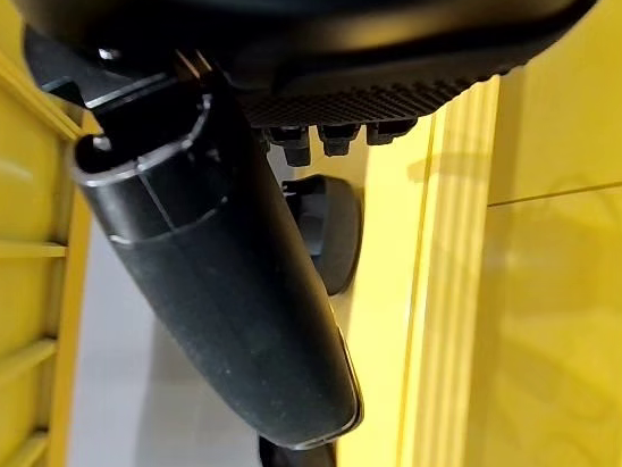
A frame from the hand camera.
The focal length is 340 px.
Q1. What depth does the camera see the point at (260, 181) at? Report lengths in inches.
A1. 2.4 inches

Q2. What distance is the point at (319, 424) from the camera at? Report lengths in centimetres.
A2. 8.1 centimetres

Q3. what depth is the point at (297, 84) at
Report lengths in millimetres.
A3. 57 millimetres

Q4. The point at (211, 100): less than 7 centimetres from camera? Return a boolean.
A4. true

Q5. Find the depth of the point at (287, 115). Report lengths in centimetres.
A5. 7.4 centimetres

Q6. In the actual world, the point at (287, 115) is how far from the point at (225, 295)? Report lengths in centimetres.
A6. 4.0 centimetres

